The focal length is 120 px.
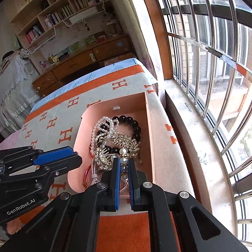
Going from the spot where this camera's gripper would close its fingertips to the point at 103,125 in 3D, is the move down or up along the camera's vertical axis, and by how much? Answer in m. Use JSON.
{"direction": "up", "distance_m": 0.046}

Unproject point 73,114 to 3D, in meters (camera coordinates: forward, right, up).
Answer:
(0.341, -0.162, 0.038)

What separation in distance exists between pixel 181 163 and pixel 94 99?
0.29m

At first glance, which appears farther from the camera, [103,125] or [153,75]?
[153,75]

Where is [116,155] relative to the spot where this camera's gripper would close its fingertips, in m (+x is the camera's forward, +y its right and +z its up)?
(0.050, -0.011, -0.001)

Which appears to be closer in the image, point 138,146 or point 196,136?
point 138,146

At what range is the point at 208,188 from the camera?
36.7 cm

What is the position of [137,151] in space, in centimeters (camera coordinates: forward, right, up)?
(17.6, 1.8, -3.7)

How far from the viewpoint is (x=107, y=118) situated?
242 mm

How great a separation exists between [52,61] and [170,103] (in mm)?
1560

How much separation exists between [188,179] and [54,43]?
6.376ft

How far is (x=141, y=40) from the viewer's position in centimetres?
53.3

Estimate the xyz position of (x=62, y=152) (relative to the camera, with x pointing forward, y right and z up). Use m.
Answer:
(0.142, -0.087, -0.035)

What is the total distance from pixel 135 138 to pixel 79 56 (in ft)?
3.71

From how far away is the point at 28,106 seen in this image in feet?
3.75

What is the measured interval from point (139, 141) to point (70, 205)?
15.8cm

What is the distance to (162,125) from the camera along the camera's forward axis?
0.716 ft

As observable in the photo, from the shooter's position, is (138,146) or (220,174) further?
(220,174)

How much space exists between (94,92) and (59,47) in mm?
1547

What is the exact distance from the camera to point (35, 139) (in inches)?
13.42

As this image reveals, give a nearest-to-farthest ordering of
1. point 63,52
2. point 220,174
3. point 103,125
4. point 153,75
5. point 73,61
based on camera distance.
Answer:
point 103,125
point 220,174
point 153,75
point 73,61
point 63,52

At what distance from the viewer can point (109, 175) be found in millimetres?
92

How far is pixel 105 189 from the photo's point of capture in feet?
0.24

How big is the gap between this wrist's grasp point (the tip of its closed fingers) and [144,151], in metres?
0.07

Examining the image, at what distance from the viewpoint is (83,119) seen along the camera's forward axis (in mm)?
228

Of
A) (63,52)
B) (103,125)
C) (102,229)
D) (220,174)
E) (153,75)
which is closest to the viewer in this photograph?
(102,229)

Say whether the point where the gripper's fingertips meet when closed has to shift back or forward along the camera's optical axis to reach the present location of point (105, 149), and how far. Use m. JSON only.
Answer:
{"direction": "forward", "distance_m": 0.062}
